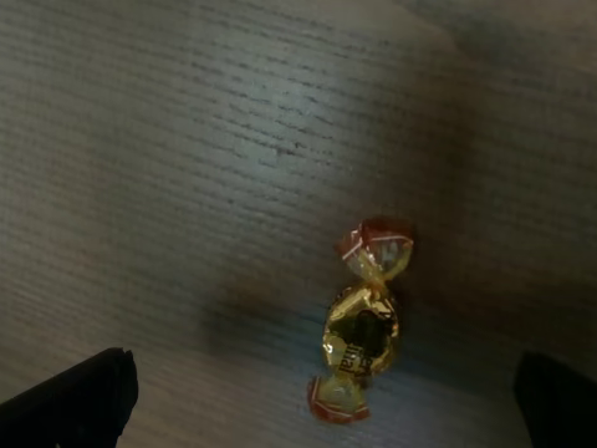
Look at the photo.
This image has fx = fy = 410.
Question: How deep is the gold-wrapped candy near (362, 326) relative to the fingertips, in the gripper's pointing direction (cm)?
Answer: 0.8

